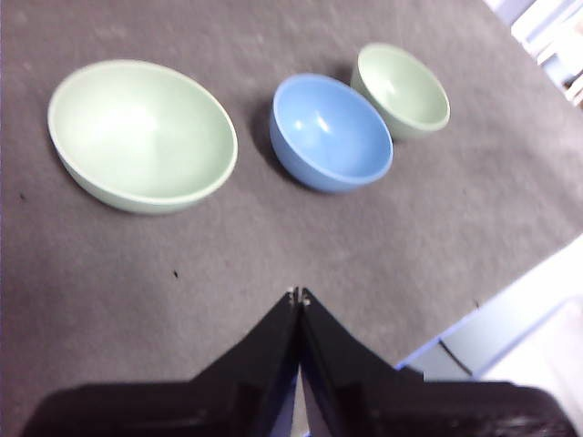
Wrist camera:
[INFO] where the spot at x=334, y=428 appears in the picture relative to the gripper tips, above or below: below
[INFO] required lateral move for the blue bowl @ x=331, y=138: right
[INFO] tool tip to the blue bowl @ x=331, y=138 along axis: 362 mm
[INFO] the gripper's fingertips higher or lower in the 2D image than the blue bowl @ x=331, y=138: lower
